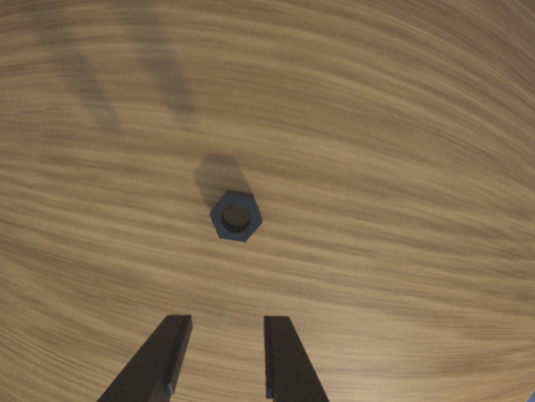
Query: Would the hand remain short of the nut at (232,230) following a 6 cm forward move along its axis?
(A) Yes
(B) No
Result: (B) No
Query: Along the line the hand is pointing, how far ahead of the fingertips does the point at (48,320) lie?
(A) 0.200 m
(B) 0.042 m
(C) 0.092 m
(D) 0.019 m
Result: (B) 0.042 m
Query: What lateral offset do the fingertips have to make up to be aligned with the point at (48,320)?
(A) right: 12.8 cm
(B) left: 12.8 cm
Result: (B) left: 12.8 cm
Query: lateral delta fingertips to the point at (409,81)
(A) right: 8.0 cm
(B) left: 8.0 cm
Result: (A) right: 8.0 cm
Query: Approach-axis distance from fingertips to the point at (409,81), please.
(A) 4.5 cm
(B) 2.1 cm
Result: (A) 4.5 cm
